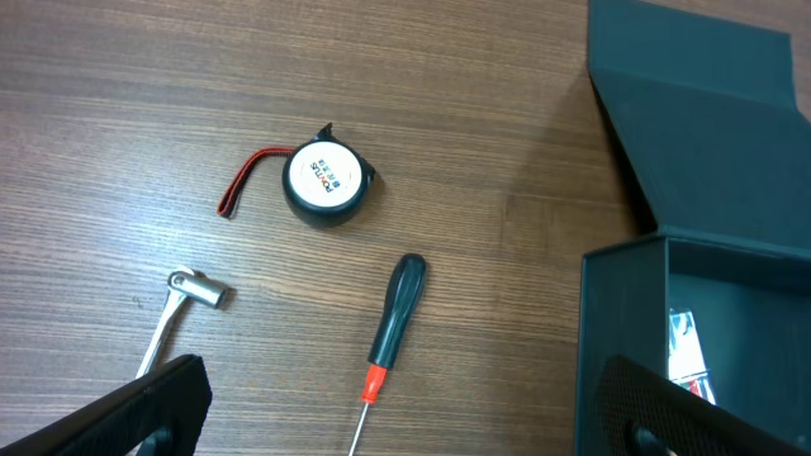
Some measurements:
- How far is it from the fingertips to the round black tape measure at column 327, row 175?
- 18.1 cm
- Compute the distance along the gripper's forward axis from the finger tips to the screwdriver at column 407, row 283.
- 15.5 cm
- Is my end effector aligned on the screwdriver at column 407, row 283 inside 4 cm? (yes/no)
- no
